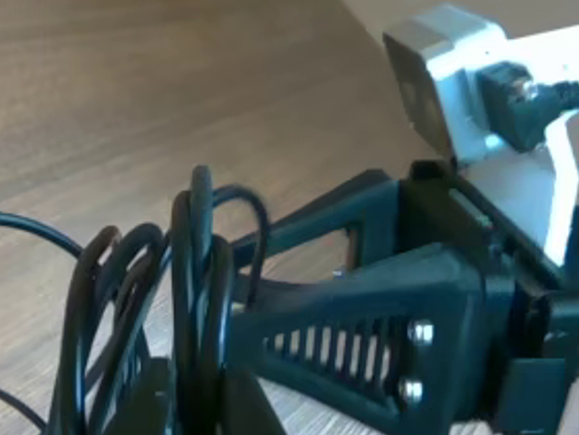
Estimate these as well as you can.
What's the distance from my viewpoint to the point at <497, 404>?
0.217m

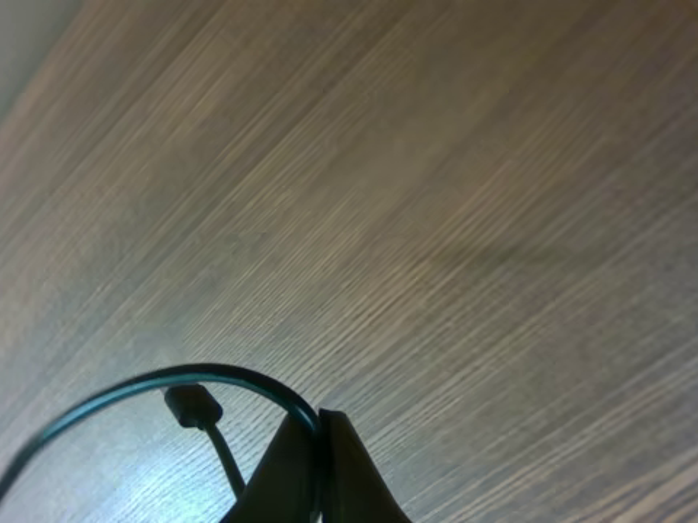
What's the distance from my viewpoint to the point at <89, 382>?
0.328m

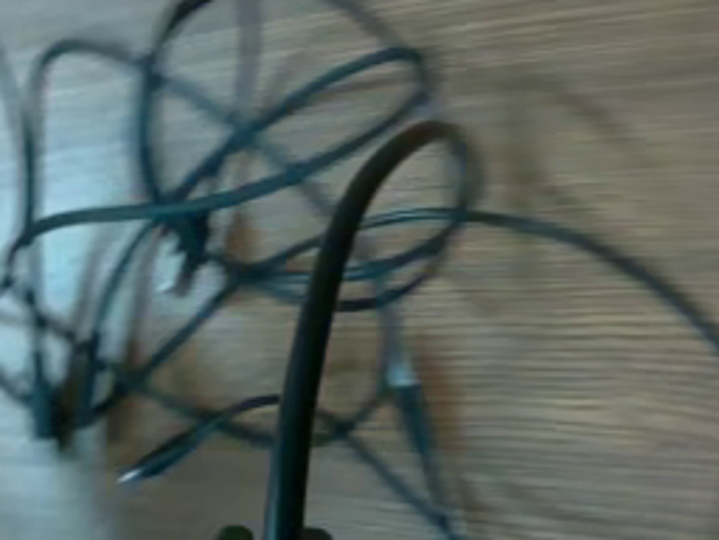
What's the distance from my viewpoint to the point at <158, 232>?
0.345m

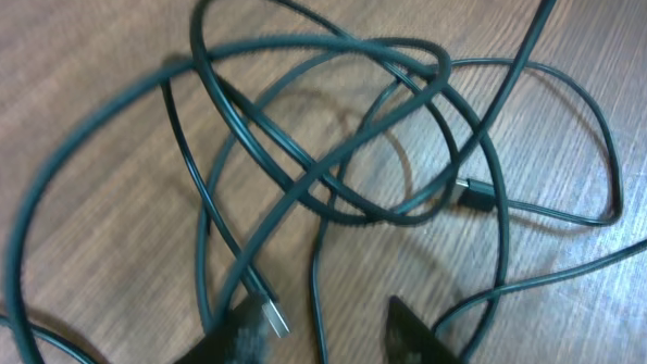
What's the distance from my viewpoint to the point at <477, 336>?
0.142m

